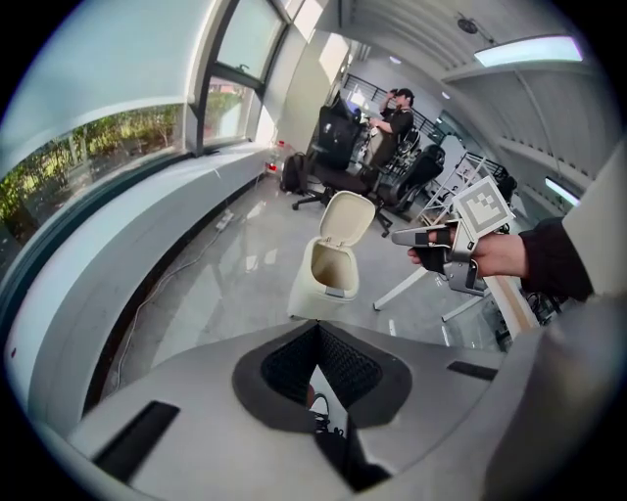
Input: How much is the distance from the bin seen at 327,277 to the lid seen at 349,214?
A) 46 mm
B) 182 mm
C) 362 mm
D) 92 mm
Output: C
Input: width check, the lid vs 79 mm: is it wider
A) No
B) Yes
Output: B
Input: Which one is closer up, the lid or the bin?
A) the bin
B) the lid
Output: B
